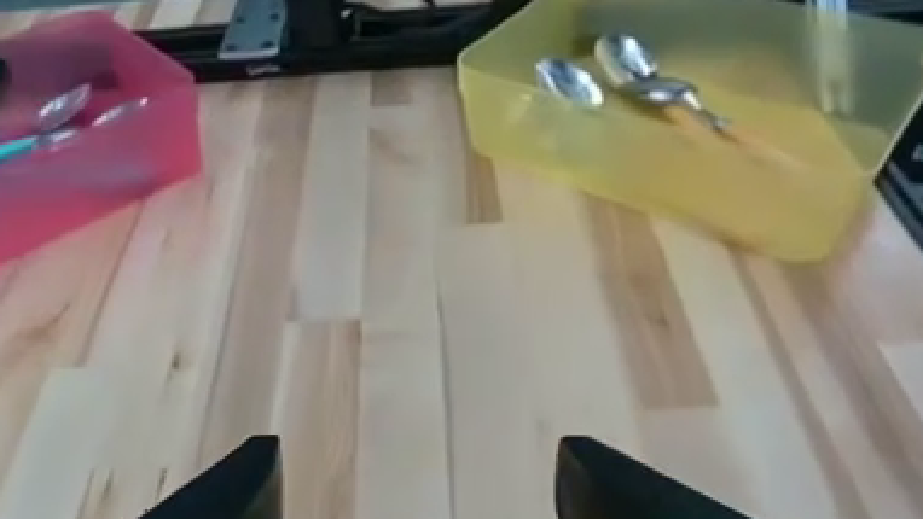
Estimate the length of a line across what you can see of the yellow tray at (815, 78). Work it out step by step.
Actual span ≈ 28.2 cm
Opposite edges: (457, 64), (891, 151)
Span in pixels = √((891 - 457)² + (151 - 64)²) = 443 px
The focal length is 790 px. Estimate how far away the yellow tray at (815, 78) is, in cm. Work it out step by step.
Depth = focal length × actual span / span in pixels = 790 × 28.2 / 443 = 50.3 cm
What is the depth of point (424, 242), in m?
0.49
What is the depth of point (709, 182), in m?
0.44
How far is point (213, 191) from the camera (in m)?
0.55
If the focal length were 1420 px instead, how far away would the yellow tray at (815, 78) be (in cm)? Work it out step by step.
Depth = focal length × actual span / span in pixels = 1420 × 28.2 / 443 = 90.4 cm
